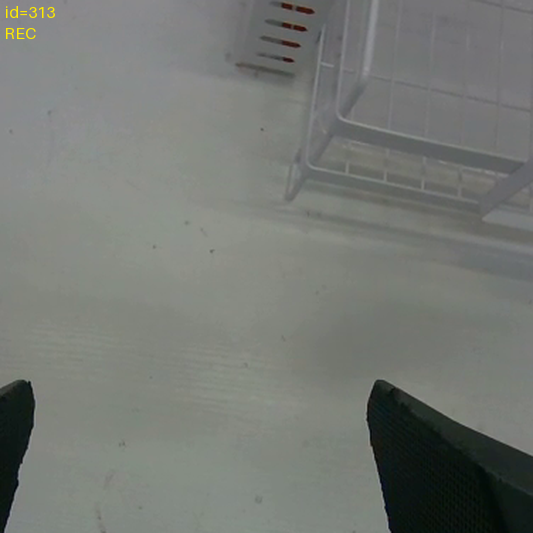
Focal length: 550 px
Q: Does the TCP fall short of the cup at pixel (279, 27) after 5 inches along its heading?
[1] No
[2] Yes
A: [2] Yes
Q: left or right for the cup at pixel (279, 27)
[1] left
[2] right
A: [2] right
